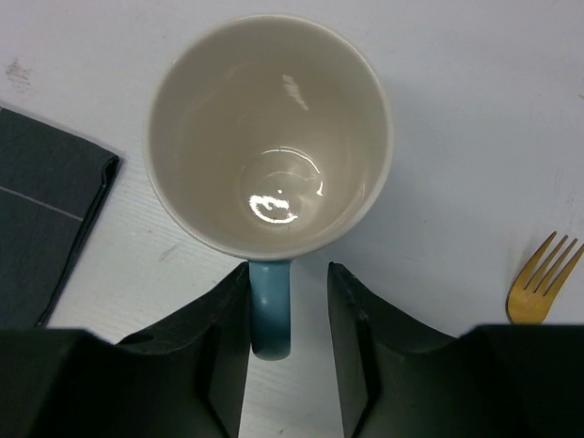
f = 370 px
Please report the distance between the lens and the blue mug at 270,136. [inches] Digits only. 6.8
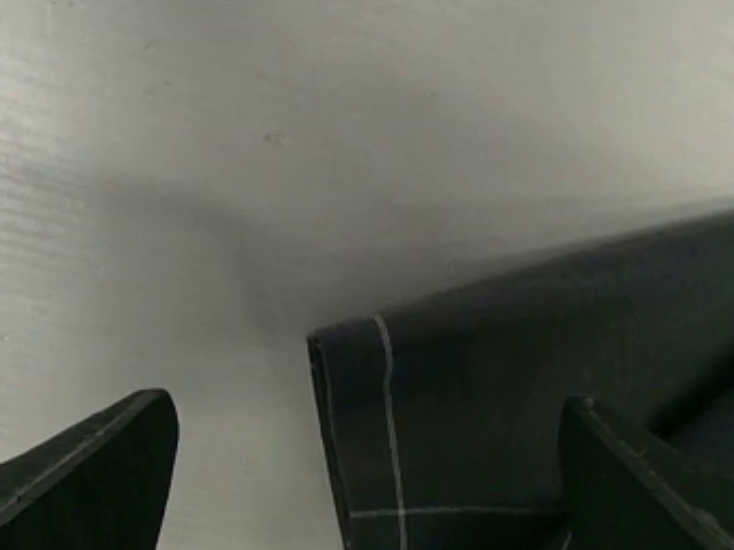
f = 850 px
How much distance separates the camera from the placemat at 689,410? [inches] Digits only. 7.3
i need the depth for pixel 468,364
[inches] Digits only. 7.0
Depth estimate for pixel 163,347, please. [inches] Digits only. 6.7
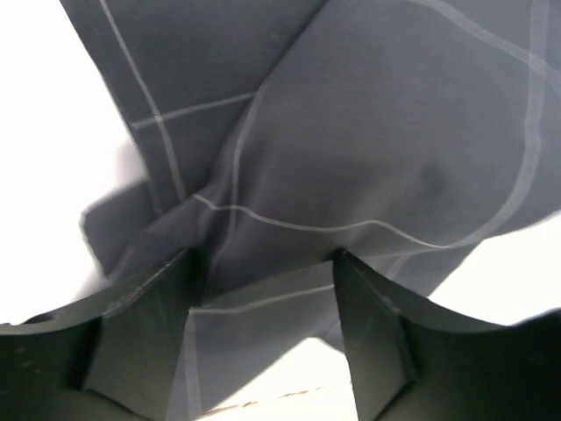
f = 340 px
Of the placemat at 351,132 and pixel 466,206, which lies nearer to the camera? placemat at 351,132
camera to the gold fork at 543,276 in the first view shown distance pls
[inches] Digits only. 8.2
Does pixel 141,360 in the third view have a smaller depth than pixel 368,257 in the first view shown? yep
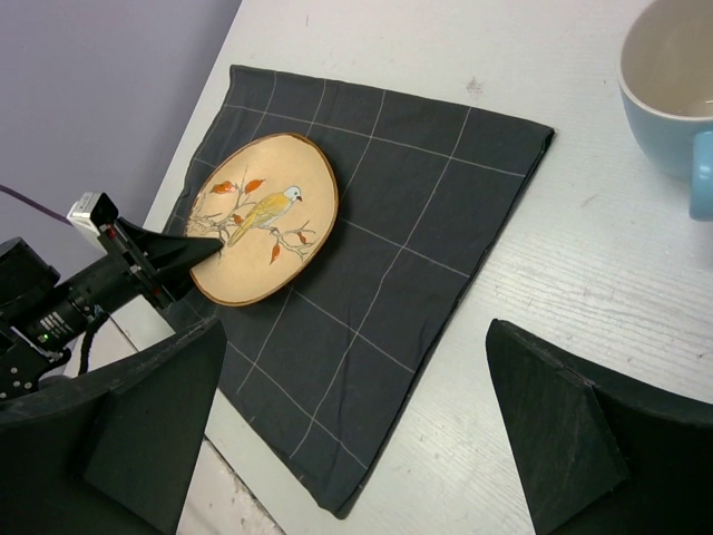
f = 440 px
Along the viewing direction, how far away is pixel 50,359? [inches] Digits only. 16.8
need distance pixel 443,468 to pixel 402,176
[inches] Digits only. 9.8
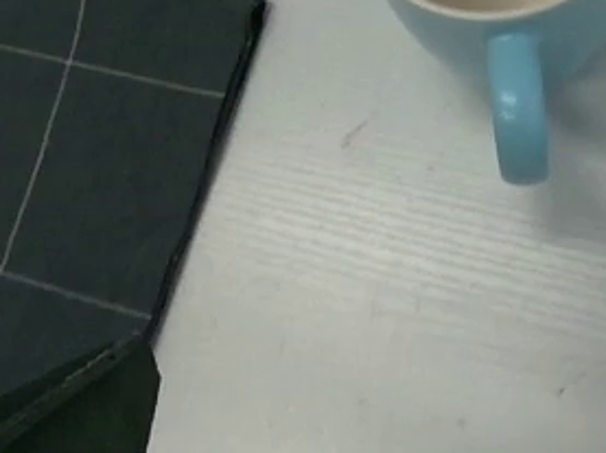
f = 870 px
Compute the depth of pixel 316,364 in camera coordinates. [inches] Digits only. 12.2
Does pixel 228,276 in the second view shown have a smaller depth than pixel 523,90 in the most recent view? yep
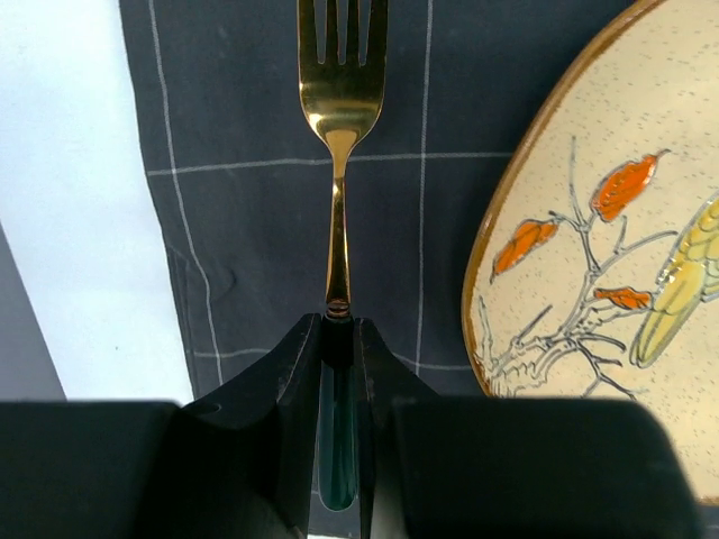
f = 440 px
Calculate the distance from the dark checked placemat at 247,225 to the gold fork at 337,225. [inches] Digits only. 2.4
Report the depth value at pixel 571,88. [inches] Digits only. 5.1
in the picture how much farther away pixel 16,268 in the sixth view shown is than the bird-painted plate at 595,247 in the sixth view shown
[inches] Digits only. 2.0
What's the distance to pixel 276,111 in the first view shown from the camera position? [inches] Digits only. 6.3
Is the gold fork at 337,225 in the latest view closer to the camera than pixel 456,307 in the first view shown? yep
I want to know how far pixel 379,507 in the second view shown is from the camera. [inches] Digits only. 7.4
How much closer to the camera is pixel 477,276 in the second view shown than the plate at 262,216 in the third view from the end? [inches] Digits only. 12.5
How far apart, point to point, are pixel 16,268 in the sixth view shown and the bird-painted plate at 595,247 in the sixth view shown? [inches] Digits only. 10.2
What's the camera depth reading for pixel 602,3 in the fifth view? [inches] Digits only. 8.6
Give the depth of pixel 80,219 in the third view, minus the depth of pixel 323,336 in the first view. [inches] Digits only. -2.4
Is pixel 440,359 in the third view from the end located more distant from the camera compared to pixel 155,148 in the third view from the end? nope
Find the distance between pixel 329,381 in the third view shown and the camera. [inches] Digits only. 10.8
